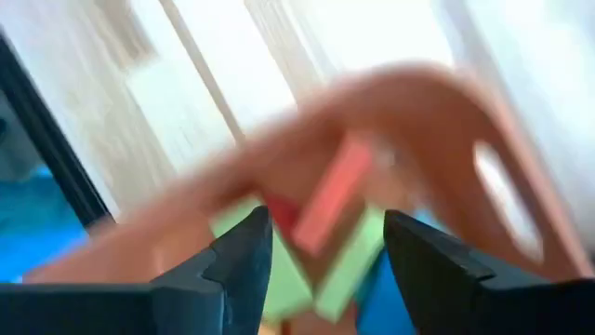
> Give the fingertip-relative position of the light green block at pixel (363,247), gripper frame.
Right by 0.022 m, down by 0.039 m, forward by 0.040 m
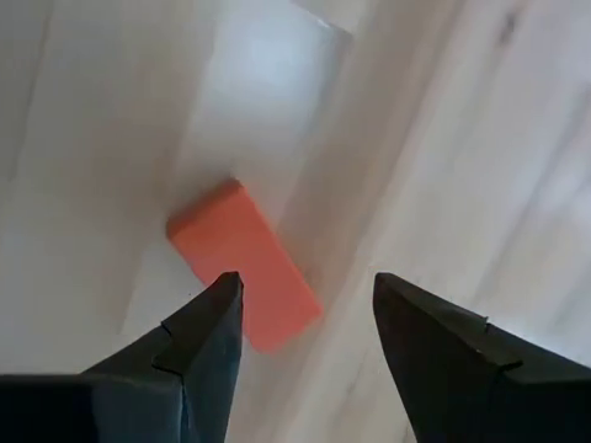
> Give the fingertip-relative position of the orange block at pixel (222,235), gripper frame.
Left by 0.029 m, up by 0.004 m, forward by 0.031 m
